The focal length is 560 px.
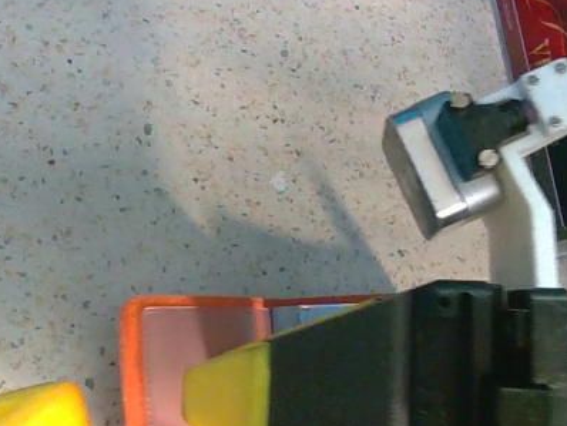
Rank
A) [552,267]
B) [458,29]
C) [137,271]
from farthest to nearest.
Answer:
[458,29] > [137,271] > [552,267]

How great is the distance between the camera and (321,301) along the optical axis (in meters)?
0.250

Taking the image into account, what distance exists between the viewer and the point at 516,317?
0.428 feet

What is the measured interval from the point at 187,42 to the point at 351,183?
0.104 metres

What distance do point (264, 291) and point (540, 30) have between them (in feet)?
0.835

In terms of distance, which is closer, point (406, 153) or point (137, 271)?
point (406, 153)

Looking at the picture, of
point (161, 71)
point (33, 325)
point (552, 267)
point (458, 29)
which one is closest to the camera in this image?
point (552, 267)

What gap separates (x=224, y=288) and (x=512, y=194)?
12.7 cm

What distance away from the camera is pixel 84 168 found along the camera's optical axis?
228 millimetres

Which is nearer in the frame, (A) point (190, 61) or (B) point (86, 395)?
(B) point (86, 395)

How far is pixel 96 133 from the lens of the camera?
0.234 metres

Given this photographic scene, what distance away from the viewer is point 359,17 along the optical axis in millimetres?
314

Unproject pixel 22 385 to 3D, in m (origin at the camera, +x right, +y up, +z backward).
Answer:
(-0.091, -0.060, -0.199)

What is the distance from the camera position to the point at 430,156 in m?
0.168

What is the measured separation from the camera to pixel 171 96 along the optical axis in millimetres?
252

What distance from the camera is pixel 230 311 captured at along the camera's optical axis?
0.740 feet

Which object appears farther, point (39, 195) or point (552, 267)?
point (39, 195)

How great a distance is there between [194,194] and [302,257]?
0.187 ft

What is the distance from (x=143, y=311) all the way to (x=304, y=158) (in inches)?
4.21

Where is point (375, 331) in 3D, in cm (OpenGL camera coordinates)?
(2.2, -2.8, -13.2)

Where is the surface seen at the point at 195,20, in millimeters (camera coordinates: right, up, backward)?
(-41, 92, -268)

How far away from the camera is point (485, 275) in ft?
0.988

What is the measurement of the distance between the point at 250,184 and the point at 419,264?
9.9cm
